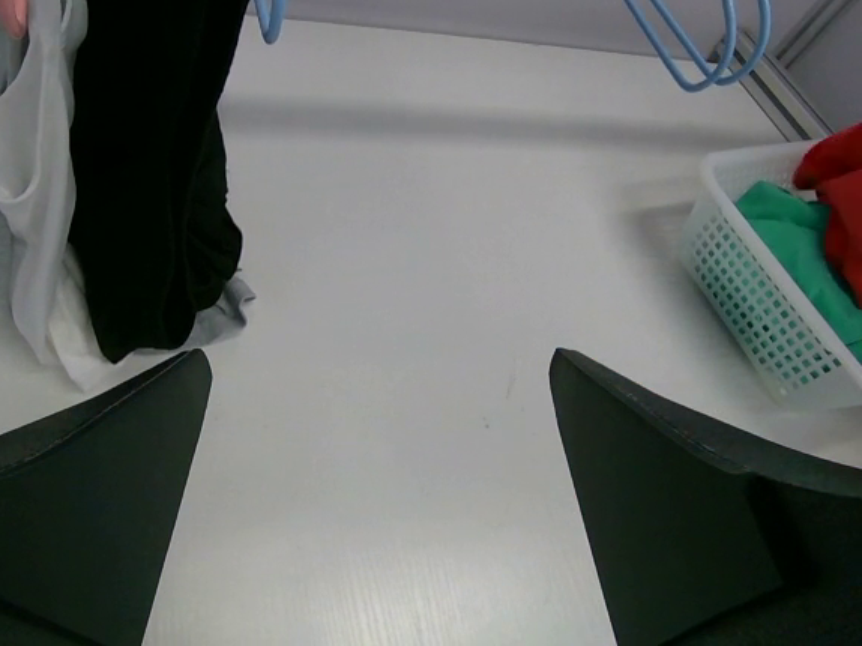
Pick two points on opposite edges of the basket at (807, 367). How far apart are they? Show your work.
Physical size ≈ 24.0 cm
Edge pixels: (736, 150), (791, 406)
Apparent size = √((791 − 736)² + (406 − 150)²) = 262 px
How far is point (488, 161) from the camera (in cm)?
62.2
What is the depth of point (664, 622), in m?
0.091
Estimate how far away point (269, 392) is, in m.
0.426
